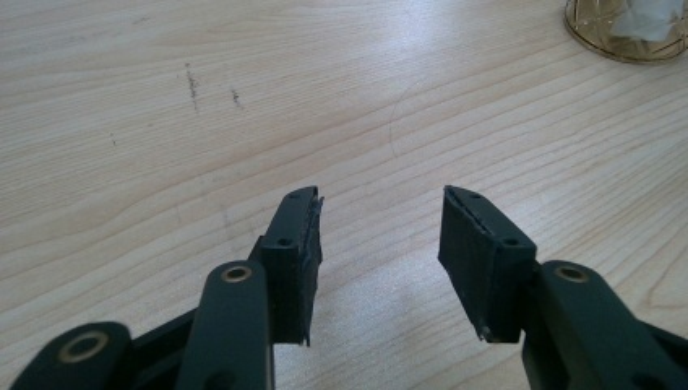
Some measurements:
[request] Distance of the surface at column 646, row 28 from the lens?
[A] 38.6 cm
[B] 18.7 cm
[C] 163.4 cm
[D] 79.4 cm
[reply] B
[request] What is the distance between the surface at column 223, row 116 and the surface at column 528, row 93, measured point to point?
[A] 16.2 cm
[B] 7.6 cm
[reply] A
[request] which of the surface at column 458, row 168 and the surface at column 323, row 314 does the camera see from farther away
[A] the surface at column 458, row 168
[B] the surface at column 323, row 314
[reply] A
